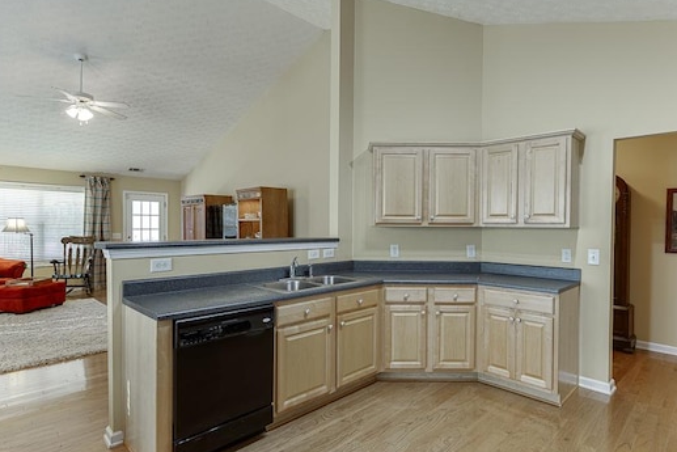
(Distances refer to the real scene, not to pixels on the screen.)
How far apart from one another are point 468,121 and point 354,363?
2.50 meters

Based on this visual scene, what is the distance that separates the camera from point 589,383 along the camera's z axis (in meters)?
3.18

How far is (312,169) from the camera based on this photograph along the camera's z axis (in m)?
5.35

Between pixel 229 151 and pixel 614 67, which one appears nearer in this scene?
pixel 614 67

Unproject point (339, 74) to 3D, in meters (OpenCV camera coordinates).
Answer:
(0.02, -1.47, 3.88)

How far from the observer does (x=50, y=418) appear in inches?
111

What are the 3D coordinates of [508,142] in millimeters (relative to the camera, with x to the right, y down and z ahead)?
(1440, -706, 3328)

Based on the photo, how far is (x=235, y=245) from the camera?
300 cm

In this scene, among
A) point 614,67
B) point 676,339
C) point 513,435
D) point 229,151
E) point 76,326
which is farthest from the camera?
point 229,151

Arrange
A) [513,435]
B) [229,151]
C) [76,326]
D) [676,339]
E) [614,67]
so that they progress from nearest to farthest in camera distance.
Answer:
[513,435]
[614,67]
[676,339]
[76,326]
[229,151]

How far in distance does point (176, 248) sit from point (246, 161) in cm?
406

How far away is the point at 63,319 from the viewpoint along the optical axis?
5.45 meters

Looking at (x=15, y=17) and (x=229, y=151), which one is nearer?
(x=15, y=17)

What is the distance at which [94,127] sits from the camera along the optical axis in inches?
247

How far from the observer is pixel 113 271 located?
96.3 inches

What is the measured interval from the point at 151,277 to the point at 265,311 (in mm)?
782

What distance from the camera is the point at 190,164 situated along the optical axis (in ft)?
26.5

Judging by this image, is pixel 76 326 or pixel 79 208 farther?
pixel 79 208

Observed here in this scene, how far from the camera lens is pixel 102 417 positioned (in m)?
2.83

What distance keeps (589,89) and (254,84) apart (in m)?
4.38

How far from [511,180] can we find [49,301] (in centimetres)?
649

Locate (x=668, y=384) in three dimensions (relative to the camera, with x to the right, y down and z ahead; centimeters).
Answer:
(275, 132, 321)

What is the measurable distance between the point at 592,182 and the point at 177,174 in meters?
7.77
